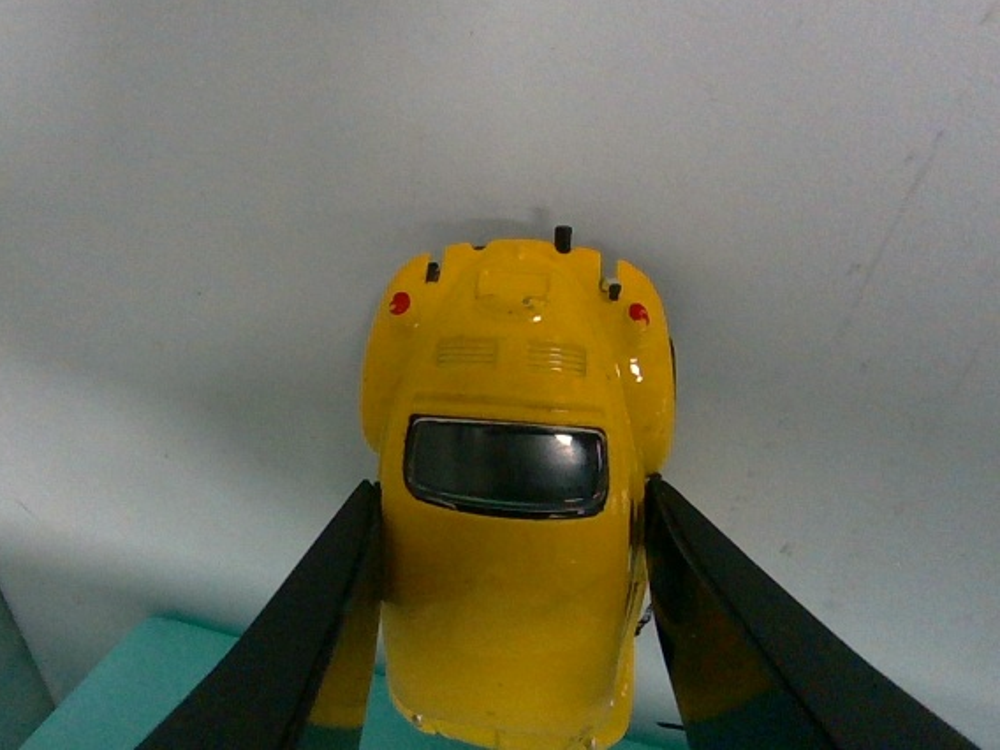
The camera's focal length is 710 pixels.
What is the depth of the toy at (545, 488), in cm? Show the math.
Actual size ≈ 3.3 cm
Edge pixels: (382, 488), (643, 488)
Size in pixels = 643 − 382 = 261 px
Distance = focal length × actual size ÷ size in pixels = 710 × 3.3 ÷ 261 = 9.0 cm
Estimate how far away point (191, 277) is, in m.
0.136
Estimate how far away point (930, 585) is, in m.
0.123
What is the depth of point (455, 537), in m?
0.086
